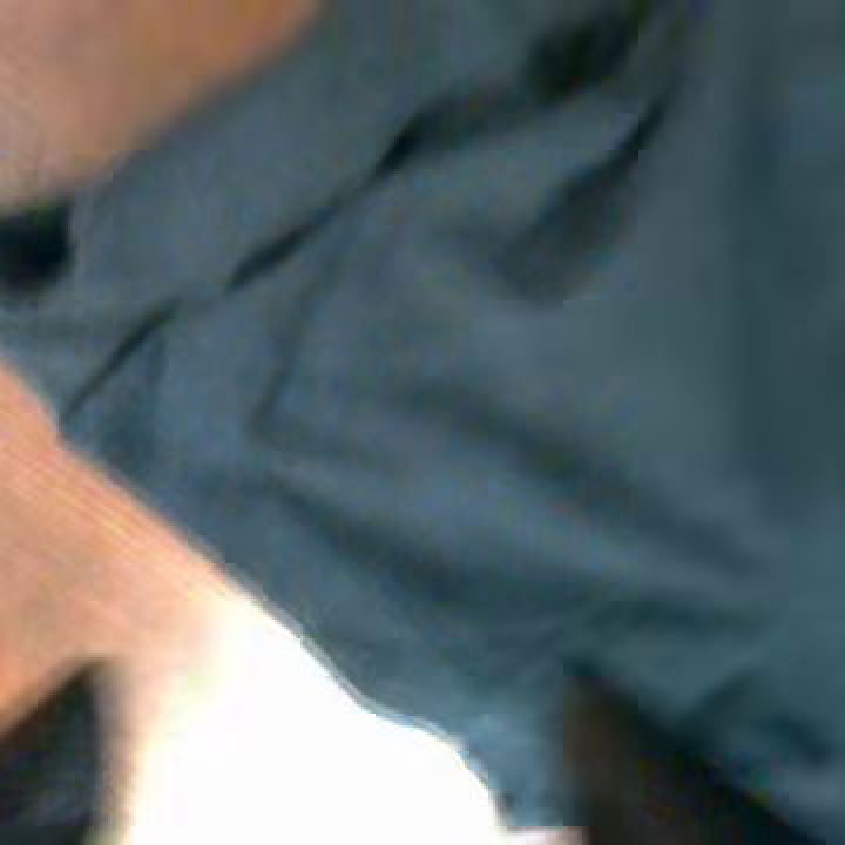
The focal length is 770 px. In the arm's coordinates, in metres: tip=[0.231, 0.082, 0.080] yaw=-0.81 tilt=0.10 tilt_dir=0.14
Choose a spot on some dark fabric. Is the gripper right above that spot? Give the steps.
Dark fabric: at (559, 325)
Spot straight below the gripper: (316, 418)
Error right in the picture ≈ 0.057 m
Error up in the picture ≈ 0.023 m
Picture right, in the arm's axes = (cos(yaw), sin(yaw)) = (cos(-0.81), sin(-0.81)) = (0.689, -0.724)
Picture up, in the arm's axes = (-sin(yaw), cos(yaw)) = (0.724, 0.689)
Move = error right × picture right + error up × picture up = 0.057 × (0.689, -0.724) + 0.023 × (0.724, 0.689) = (0.056, -0.025) m
Target = tip + move = (0.231, 0.082) + (0.056, -0.025) = (0.287, 0.057) m
Distance to move = √(0.056² + (-0.025)²) = 0.061 m
Lined up (within 0.02 m)? 0.061 ≥ 0.02, so no
